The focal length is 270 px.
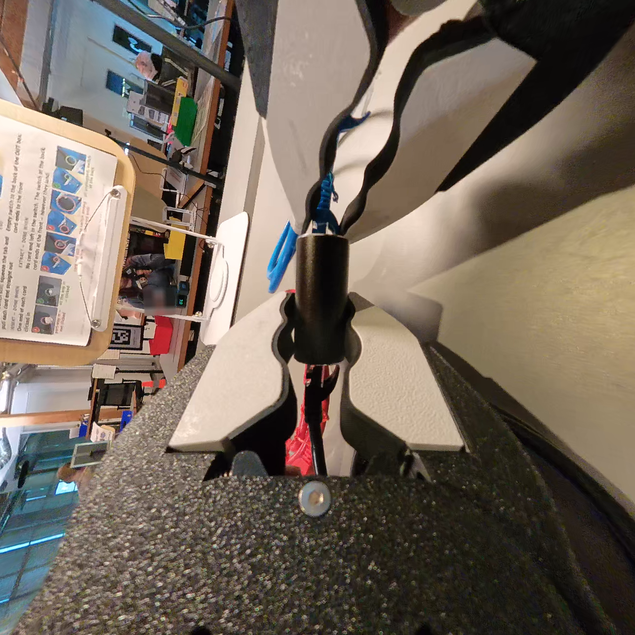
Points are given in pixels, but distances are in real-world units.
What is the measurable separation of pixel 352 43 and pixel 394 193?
48 millimetres

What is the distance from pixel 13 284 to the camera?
0.361 meters

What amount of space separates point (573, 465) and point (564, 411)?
0.058 ft

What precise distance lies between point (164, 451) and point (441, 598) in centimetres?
5.8

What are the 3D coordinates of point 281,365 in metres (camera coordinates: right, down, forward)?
(-0.011, 0.015, 0.084)

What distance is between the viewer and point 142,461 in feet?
0.194

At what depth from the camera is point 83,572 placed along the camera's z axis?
1.71 inches

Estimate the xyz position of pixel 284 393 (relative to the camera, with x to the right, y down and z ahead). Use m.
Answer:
(-0.009, 0.021, 0.075)

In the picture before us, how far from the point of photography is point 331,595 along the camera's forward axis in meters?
0.039

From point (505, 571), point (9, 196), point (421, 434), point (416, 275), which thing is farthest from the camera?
point (9, 196)

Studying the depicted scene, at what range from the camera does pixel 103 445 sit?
3053mm

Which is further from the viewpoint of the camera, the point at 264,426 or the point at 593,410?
the point at 593,410

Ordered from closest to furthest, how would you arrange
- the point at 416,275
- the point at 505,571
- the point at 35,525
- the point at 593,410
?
the point at 505,571 < the point at 593,410 < the point at 416,275 < the point at 35,525

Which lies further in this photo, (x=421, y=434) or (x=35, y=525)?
(x=35, y=525)

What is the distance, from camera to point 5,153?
0.338 meters

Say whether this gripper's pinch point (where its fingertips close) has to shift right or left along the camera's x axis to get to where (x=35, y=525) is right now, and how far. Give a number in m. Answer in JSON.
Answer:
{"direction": "left", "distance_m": 5.142}

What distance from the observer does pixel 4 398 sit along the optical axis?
4963mm

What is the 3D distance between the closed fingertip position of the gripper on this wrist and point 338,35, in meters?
0.098

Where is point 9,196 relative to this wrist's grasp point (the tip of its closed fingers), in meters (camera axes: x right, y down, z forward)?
(-0.400, -0.147, 0.202)

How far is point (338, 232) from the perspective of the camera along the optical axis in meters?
0.135

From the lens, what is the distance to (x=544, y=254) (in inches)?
4.31

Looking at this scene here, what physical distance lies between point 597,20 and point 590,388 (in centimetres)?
10.4

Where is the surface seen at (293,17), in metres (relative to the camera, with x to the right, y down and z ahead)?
(-0.006, -0.077, 0.068)

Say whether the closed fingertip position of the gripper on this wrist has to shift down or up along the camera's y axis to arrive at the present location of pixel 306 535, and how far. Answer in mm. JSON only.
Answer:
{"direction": "down", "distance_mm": 47}

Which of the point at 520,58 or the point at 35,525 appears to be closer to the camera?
the point at 520,58

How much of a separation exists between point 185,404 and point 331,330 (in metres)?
0.058

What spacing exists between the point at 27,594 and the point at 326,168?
26.681 feet
